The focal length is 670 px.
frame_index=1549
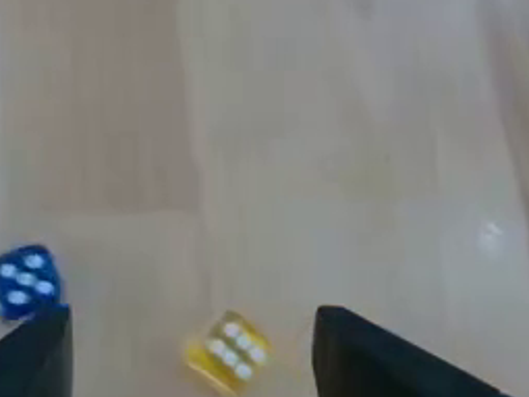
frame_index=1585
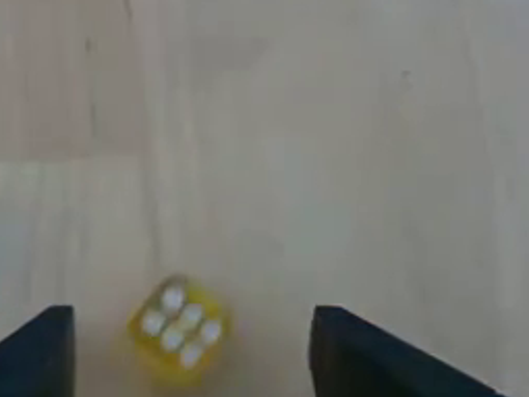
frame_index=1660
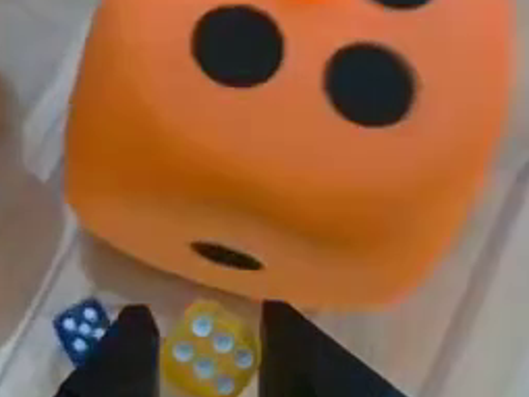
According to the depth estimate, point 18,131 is 236 mm from the camera.
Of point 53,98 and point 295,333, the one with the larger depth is point 53,98.
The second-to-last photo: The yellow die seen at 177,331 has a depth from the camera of 112 mm.
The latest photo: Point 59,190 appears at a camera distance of 232 mm.
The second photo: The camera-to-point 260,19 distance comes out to 152 mm.
